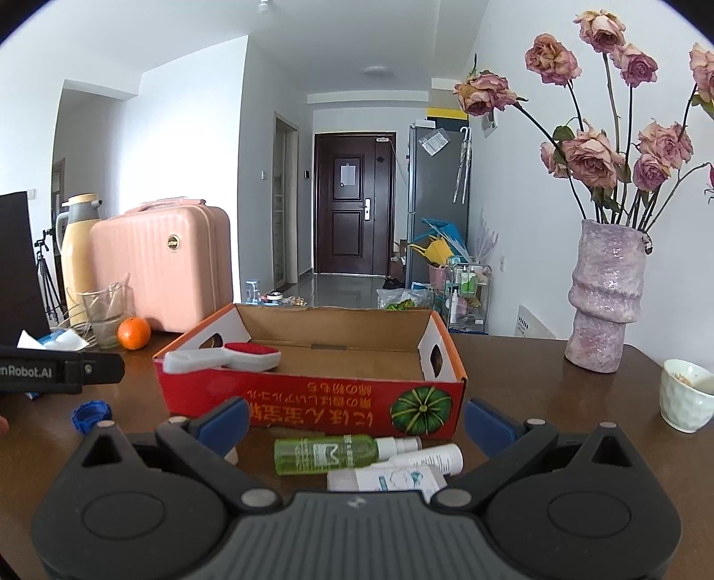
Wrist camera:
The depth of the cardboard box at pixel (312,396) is 0.3 m.
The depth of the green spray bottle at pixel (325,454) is 0.3 m.
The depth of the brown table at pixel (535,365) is 0.5 m.
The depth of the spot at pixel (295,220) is 4.0 m.
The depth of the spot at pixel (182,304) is 0.5 m.
